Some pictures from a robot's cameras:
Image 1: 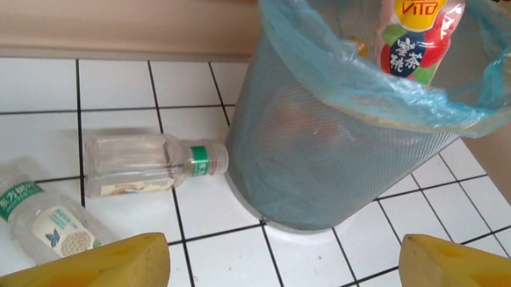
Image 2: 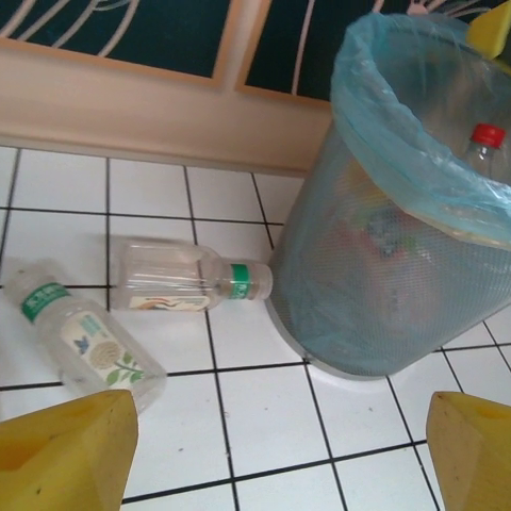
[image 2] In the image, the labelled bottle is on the left.
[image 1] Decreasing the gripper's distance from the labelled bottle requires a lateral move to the right.
